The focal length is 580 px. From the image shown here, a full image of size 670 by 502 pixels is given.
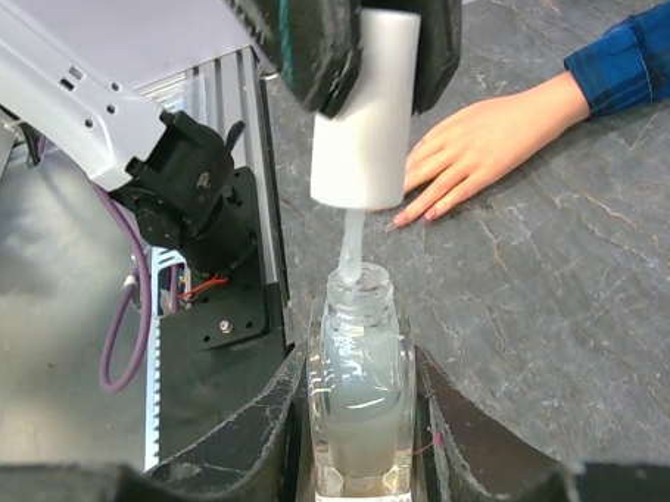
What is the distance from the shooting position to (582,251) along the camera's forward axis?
1.437 ft

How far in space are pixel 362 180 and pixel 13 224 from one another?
70.4 cm

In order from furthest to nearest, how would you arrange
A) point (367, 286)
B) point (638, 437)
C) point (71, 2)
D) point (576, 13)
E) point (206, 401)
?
1. point (71, 2)
2. point (576, 13)
3. point (206, 401)
4. point (638, 437)
5. point (367, 286)

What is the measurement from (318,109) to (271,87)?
0.62 metres

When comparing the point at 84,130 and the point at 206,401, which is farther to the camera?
the point at 206,401

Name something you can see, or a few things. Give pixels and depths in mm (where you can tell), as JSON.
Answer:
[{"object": "brush stem", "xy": [351, 243]}, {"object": "white cap", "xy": [365, 111], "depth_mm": 89}, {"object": "clear glass polish bottle", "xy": [361, 398]}]

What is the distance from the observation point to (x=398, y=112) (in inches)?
3.60

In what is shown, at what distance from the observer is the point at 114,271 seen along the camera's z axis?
1.943 ft

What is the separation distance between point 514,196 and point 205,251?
267 millimetres

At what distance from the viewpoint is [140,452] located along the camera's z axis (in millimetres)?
467

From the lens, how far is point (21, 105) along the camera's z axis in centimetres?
38.9

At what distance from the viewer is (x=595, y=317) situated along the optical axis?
40.5cm

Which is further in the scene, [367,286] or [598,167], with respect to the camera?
[598,167]

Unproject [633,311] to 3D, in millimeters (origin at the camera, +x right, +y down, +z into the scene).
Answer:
(216, 43, 398)

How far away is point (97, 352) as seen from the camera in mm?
540

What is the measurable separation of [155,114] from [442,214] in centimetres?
24.1

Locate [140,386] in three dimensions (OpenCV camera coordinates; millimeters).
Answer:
(-168, 118, 504)

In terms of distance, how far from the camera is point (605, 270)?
0.42 m
